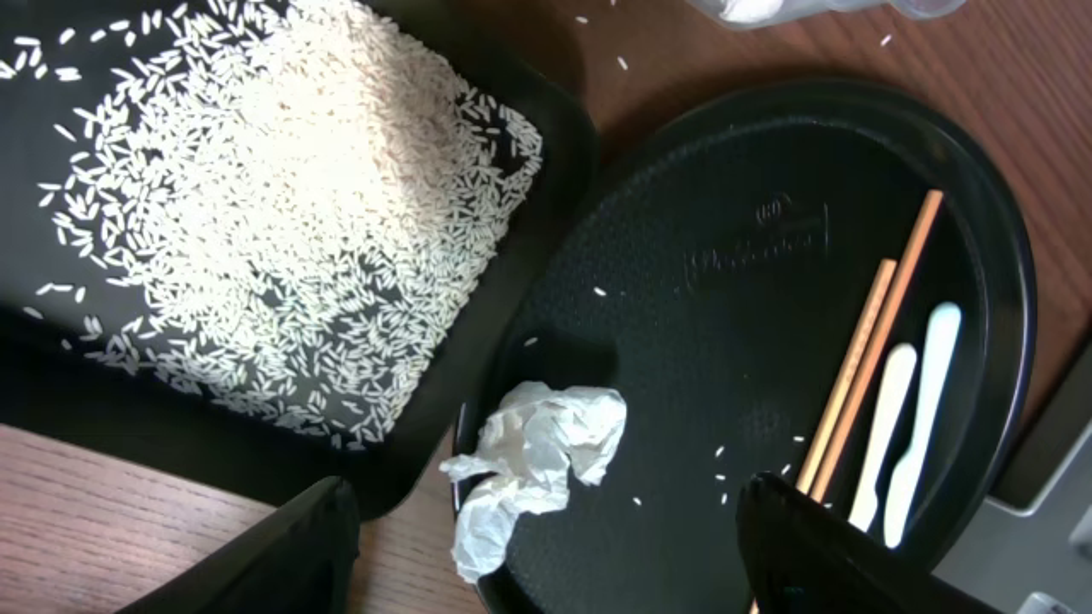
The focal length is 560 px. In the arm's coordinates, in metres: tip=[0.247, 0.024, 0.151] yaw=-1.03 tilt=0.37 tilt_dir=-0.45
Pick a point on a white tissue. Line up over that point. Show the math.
White tissue: at (555, 428)
Going straight down, the gripper lands at: (433, 296)
Gap right in the picture ≈ 0.047 m
Gap up in the picture ≈ -0.055 m
Picture right, in the arm's axes = (cos(yaw), sin(yaw)) = (cos(-1.03), sin(-1.03)) = (0.515, -0.857)
Picture up, in the arm's axes = (-sin(yaw), cos(yaw)) = (0.857, 0.515)
Move = gap right × picture right + gap up × picture up = 0.047 × (0.515, -0.857) + (-0.055) × (0.857, 0.515) = (-0.023, -0.069) m
Goal = tip + move = (0.247, 0.024) + (-0.023, -0.069) = (0.224, -0.045) m
Distance to move = √((-0.023)² + (-0.069)²) = 0.073 m
Lined up to begin with (within 0.02 m)? 0.073 ≥ 0.02, so no
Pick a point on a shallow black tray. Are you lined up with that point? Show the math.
Shallow black tray: at (115, 415)
Going straight down, the gripper lands at: (433, 296)
Gap right in the picture ≈ -0.118 m
Gap up in the picture ≈ -0.034 m
Picture right, in the arm's axes = (cos(yaw), sin(yaw)) = (cos(-1.03), sin(-1.03)) = (0.515, -0.857)
Picture up, in the arm's axes = (-sin(yaw), cos(yaw)) = (0.857, 0.515)
Move = gap right × picture right + gap up × picture up = -0.118 × (0.515, -0.857) + (-0.034) × (0.857, 0.515) = (-0.090, 0.084) m
Goal = tip + move = (0.247, 0.024) + (-0.090, 0.084) = (0.157, 0.108) m
Distance to move = √((-0.090)² + 0.084²) = 0.123 m
Lined up (within 0.02 m)? 0.123 ≥ 0.02, so no
